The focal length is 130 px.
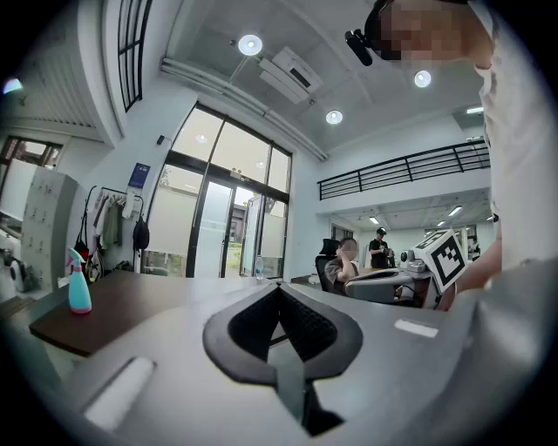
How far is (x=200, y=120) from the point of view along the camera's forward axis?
2.519m

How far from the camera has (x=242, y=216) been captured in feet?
11.774

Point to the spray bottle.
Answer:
[78, 283]

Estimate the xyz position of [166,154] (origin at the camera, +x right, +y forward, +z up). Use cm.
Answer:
(-222.3, 196.5, 130.3)

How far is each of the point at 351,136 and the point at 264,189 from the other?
3.803 m

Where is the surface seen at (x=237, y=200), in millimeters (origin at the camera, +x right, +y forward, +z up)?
(-1082, 3333, 518)

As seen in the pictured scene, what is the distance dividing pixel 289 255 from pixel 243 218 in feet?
5.528

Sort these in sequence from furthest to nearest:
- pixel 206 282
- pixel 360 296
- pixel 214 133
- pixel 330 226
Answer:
pixel 330 226
pixel 214 133
pixel 206 282
pixel 360 296

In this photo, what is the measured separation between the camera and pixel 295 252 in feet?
12.525

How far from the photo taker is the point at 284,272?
3.736 meters

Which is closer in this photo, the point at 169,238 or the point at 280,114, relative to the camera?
the point at 169,238

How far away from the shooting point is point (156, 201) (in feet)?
6.408

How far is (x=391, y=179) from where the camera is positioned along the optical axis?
9.743ft

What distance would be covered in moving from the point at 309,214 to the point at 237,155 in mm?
2854

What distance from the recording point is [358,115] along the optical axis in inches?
128.17

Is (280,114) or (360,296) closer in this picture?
(360,296)

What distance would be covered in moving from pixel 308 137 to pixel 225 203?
3.826 m

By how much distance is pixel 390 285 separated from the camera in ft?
0.432
